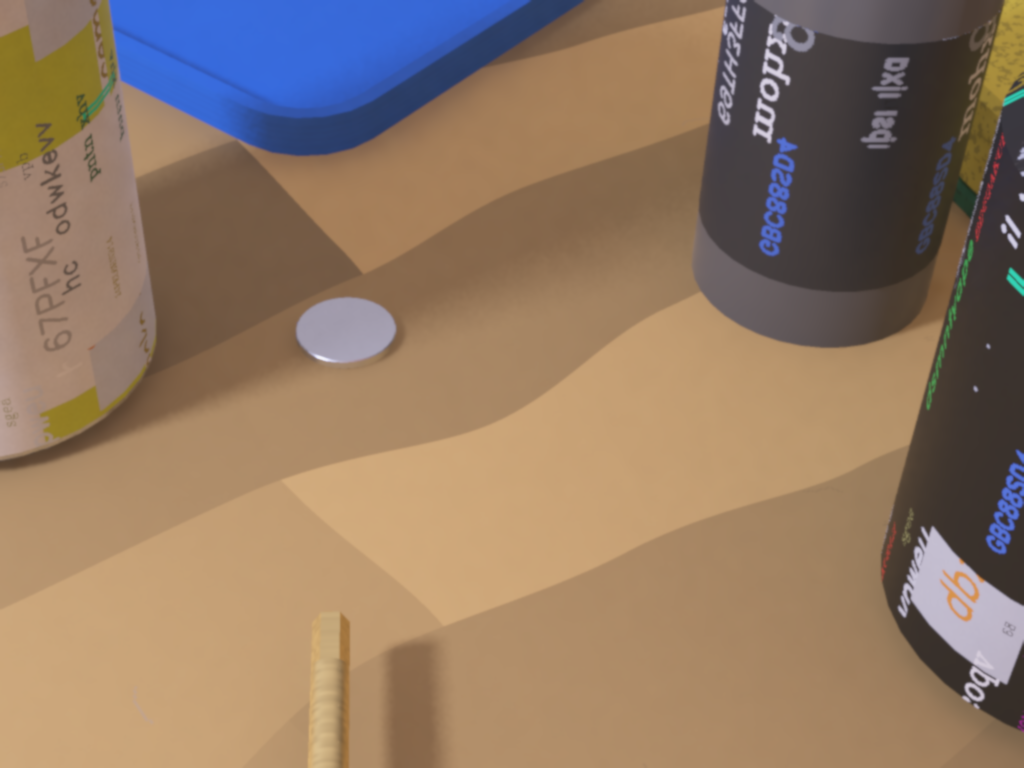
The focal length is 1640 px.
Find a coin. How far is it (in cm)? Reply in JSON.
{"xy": [346, 333], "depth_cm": 33.5}
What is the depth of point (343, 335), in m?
0.335
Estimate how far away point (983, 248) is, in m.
0.232
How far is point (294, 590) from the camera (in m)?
0.287
